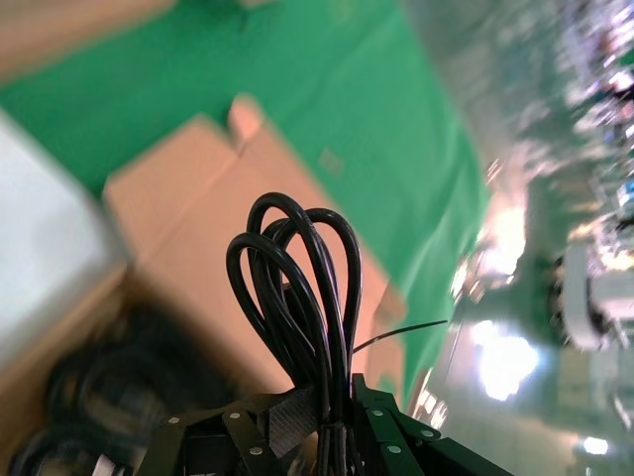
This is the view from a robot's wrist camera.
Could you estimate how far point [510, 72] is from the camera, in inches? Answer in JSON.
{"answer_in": 130.9}
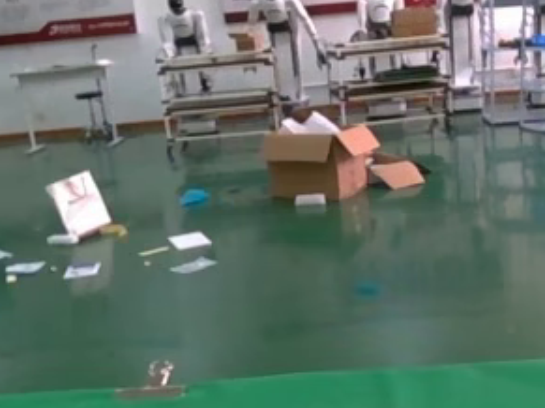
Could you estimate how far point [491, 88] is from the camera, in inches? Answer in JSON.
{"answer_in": 259.8}
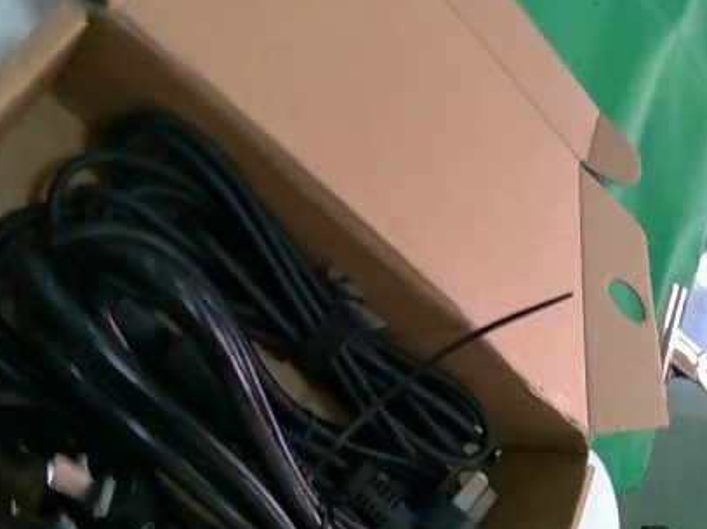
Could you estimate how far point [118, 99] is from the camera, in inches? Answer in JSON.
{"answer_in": 8.1}
